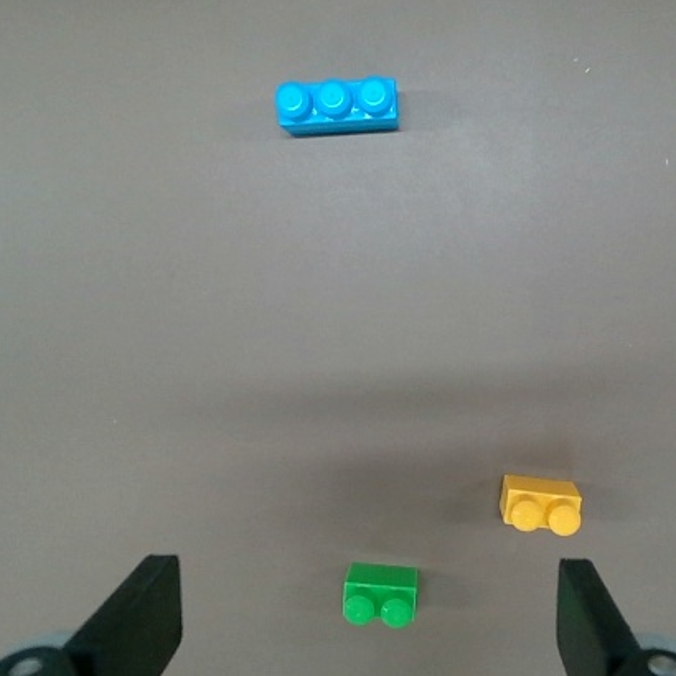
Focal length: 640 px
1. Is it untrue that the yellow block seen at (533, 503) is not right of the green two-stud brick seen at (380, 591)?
yes
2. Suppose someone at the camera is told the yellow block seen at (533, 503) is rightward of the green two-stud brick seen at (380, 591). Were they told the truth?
yes
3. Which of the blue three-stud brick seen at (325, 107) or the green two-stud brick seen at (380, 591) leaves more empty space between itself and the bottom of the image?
the blue three-stud brick
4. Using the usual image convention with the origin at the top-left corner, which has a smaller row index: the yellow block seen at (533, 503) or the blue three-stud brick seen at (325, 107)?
the blue three-stud brick
